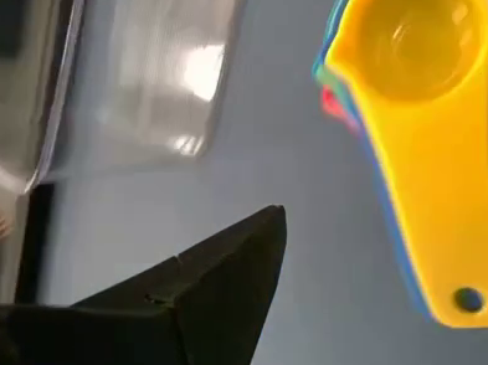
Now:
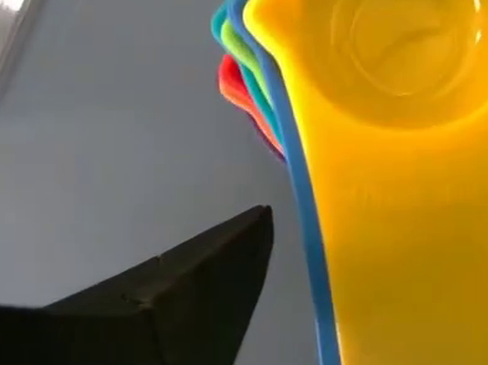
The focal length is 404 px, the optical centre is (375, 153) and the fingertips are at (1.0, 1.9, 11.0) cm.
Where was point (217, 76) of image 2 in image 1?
[322, 101]
